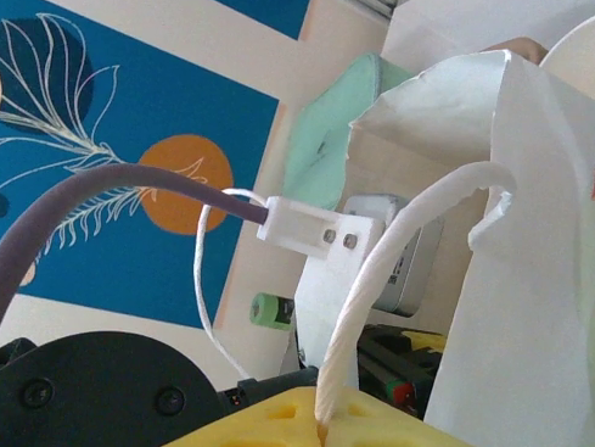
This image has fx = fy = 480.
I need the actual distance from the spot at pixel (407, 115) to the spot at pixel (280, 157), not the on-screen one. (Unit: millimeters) 627
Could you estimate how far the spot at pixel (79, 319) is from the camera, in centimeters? 73.5
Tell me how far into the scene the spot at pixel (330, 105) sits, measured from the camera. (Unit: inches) 28.9
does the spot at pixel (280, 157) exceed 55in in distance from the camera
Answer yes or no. No
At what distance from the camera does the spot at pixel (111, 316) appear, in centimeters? 75.2
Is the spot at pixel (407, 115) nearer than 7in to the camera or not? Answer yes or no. No
